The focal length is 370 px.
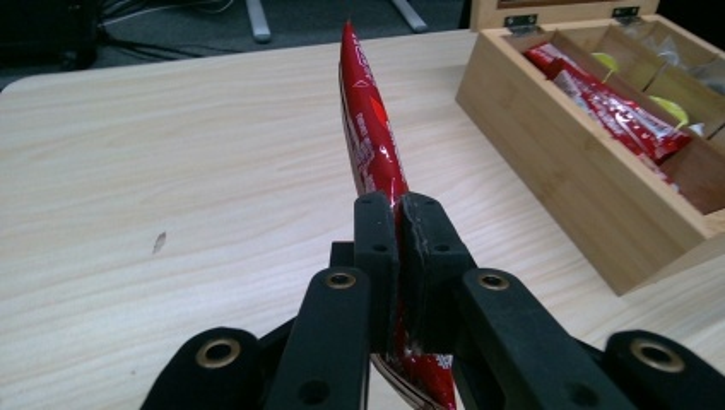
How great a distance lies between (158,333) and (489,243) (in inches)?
8.84

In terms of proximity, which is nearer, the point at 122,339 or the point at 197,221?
the point at 122,339

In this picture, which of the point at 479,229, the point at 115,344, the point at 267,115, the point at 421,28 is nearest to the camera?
the point at 115,344

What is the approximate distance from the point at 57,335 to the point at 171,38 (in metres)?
1.71

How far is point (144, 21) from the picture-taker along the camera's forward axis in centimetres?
163.6

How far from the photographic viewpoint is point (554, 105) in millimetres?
272

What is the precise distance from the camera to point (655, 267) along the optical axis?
0.23m

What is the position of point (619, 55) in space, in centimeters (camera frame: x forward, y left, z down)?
(36.3, -25.4, -14.8)

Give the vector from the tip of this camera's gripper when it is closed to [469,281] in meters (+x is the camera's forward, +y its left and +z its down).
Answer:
(-0.041, -0.011, 0.007)

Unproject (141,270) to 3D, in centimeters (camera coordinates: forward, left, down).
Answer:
(23.2, 13.9, 4.1)

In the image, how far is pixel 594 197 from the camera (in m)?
0.26

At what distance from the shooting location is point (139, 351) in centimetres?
20.3

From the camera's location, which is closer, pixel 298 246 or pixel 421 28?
pixel 298 246

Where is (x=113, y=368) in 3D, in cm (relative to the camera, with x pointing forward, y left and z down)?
(19.6, 13.3, 8.7)

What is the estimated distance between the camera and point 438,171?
12.43 inches

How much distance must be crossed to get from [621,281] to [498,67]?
0.630ft

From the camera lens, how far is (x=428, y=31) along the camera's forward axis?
1808mm

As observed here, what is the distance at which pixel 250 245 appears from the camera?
252 millimetres

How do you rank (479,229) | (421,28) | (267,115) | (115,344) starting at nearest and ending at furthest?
(115,344) → (479,229) → (267,115) → (421,28)

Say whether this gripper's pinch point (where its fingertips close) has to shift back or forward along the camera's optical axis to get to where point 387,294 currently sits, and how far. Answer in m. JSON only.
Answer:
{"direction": "back", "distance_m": 0.034}

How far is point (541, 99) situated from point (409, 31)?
5.702 ft

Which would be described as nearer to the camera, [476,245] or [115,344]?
[115,344]

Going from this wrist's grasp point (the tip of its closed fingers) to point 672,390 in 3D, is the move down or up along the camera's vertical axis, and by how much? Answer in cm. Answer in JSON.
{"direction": "down", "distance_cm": 1.8}

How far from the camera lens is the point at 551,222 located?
0.962 feet

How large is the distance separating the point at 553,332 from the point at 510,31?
345 mm

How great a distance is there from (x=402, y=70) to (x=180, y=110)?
0.757 feet

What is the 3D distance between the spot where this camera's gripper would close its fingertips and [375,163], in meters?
0.03
